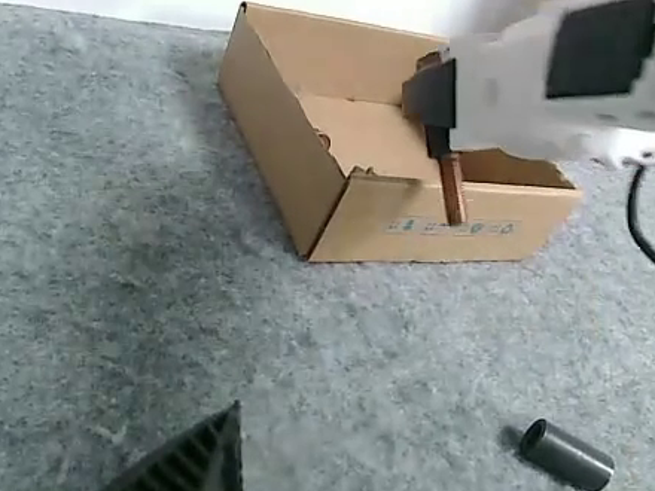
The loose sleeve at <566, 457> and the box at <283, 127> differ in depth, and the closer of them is the loose sleeve.
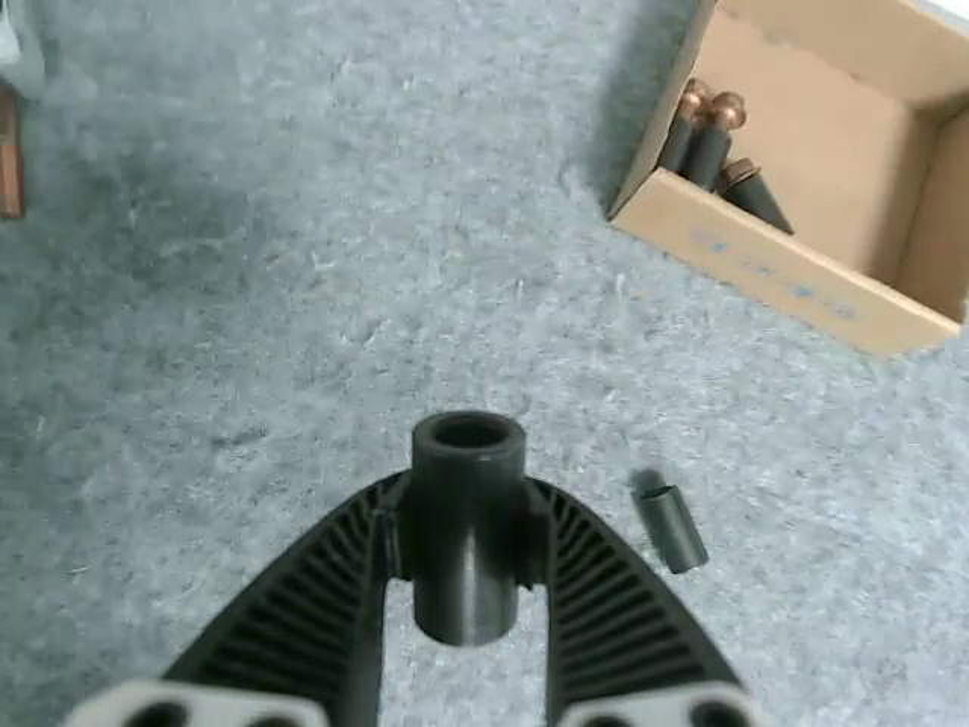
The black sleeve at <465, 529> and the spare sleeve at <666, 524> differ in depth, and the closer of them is the black sleeve.
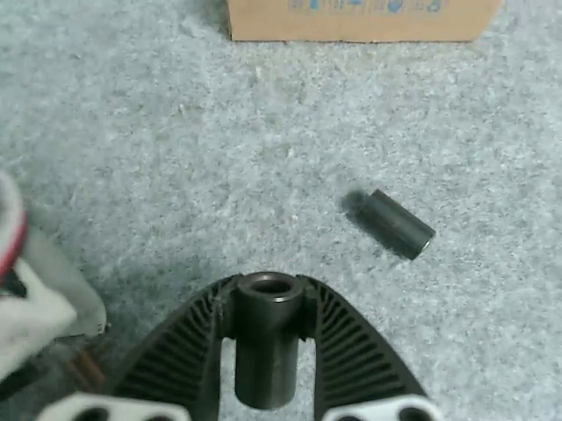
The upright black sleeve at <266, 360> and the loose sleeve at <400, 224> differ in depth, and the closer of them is the upright black sleeve.
